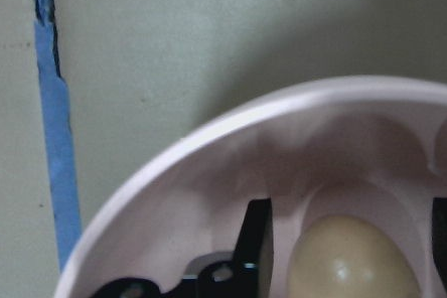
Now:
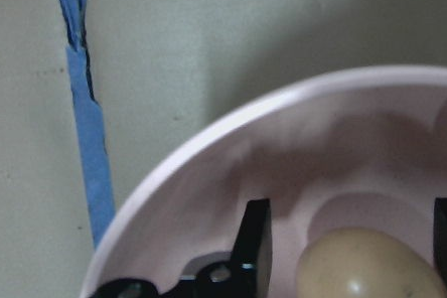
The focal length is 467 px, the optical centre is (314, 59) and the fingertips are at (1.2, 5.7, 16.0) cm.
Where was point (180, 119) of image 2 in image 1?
[147, 101]
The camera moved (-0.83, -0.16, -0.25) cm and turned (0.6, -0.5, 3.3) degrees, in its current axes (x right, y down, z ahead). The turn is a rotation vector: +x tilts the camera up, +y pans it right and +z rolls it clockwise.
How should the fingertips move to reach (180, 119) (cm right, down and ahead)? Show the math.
Match in image 1: (147, 101)
Lens distortion: small
Without the rotation = (147, 101) rotated by (-0.6, 0.5, -3.3) degrees = (154, 115)
Shift in x = 154 - 180 = -26 px
Pixels from centre = 154 - 314 = -160 px
Depth = (focal length * move right - pixels from centre * move ahead) / shift = (467 * (-0.83) - (-160) * (-0.25)) / (-26) = (-387.61 - 40) / (-26) = -427.61 / (-26) = 16.4 cm
Right of the camera = (x - centre x) * depth / focal length = (180 - 314) * 16.4 / 467 = -4.7 cm
Down from the camera = (y - centre y) * depth / focal length = (119 - 59) * 16.4 / 467 = 2.1 cm
Offset = (right, down, depth) - fingertips = (-4.7, 2.1, 16.4) - (1.2, 5.7, 16.0) = (-5.9, -3.6, 0.4) cm
Would closing now pinch that exact spot? no
